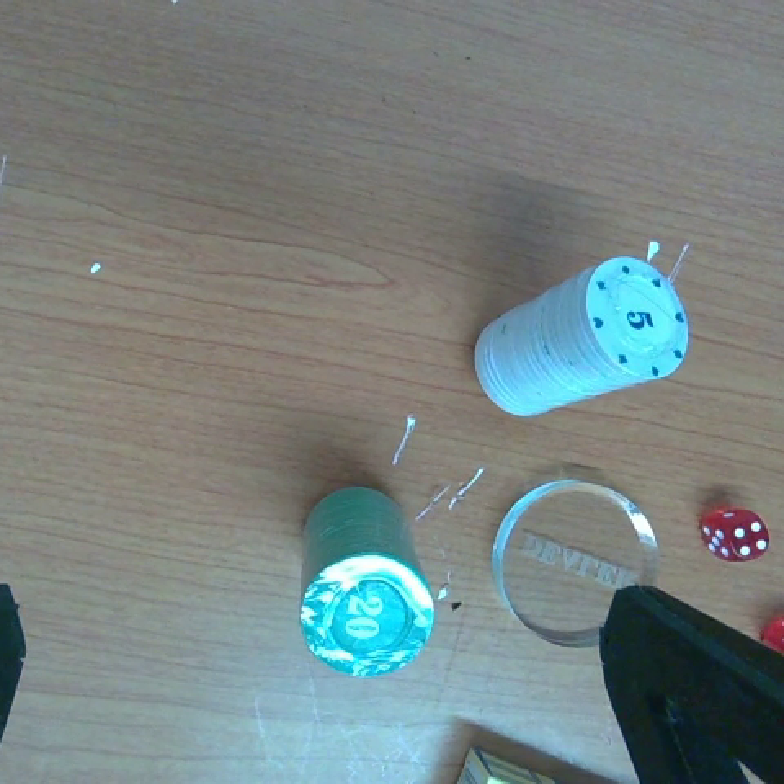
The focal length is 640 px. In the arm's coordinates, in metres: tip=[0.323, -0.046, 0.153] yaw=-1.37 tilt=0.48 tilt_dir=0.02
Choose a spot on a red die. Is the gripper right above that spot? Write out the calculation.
Red die: pixel (735, 534)
Going straight down, the gripper lands at: (277, 502)
Offset right in the image: about 0.168 m
Offset up in the image: about -0.013 m
Image right, in the arm's axes = (cos(yaw), sin(yaw)) = (cos(-1.37), sin(-1.37)) = (0.199, -0.980)
Image up, in the arm's axes = (-sin(yaw), cos(yaw)) = (0.980, 0.199)
Move = offset right * image right + offset up * image up = 0.168 * (0.199, -0.980) + (-0.013) * (0.980, 0.199) = (0.021, -0.167) m
New position = tip + move = (0.323, -0.046) + (0.021, -0.167) = (0.344, -0.213) m
Distance to move = sqrt(0.021^2 + (-0.167)^2) = 0.168 m
Lined up (within 0.02 m)? 0.168 >= 0.02, so no
